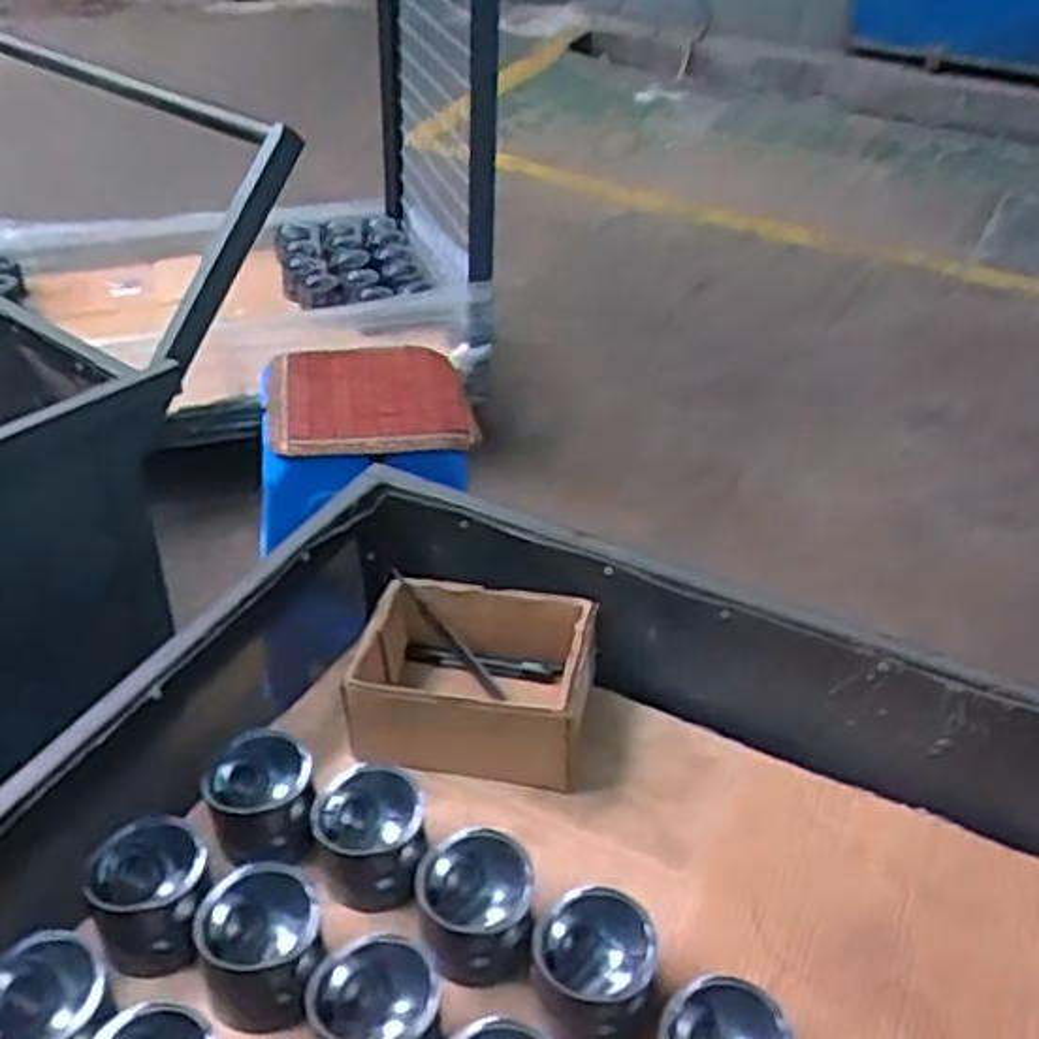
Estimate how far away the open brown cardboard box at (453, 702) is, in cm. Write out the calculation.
Opposite edges: (350, 662), (588, 698)
True size: about 21.9 cm
Apparent size = sqrt((588 - 350)^2 + (698 - 662)^2) = 241 px
Focal length: about 1060 px
Depth = focal length * true size / apparent size = 1060 * 21.9 / 241 = 96.3 cm
